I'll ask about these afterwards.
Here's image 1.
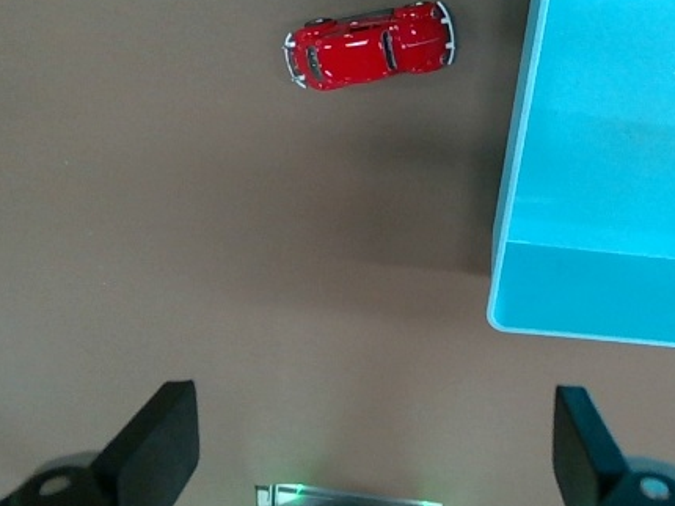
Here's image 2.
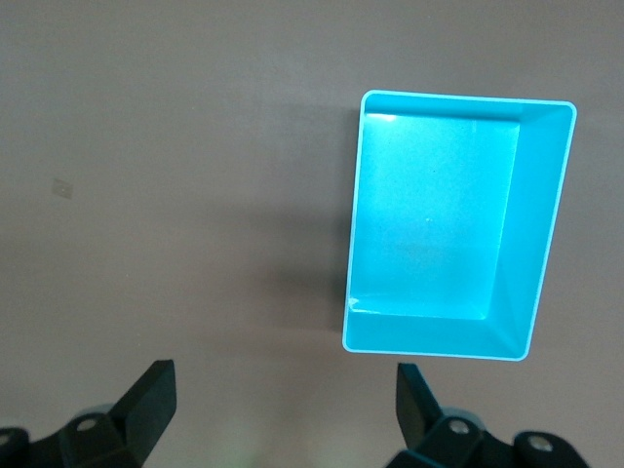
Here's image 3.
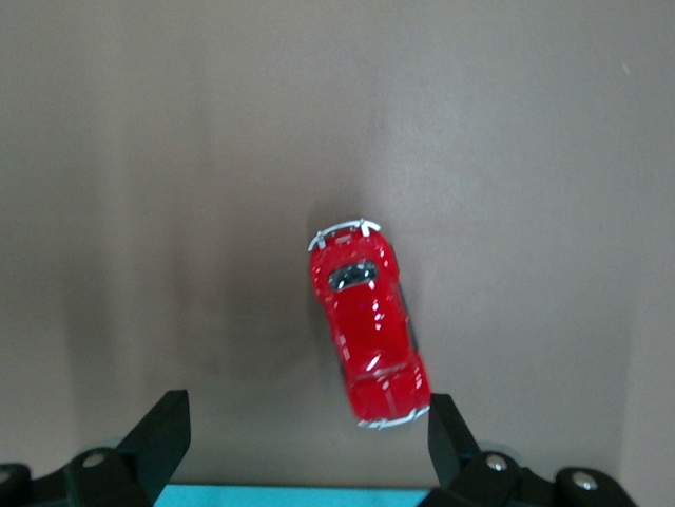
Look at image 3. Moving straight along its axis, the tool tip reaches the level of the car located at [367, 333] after 0.042 m.
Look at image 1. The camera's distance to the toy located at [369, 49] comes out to 0.400 m.
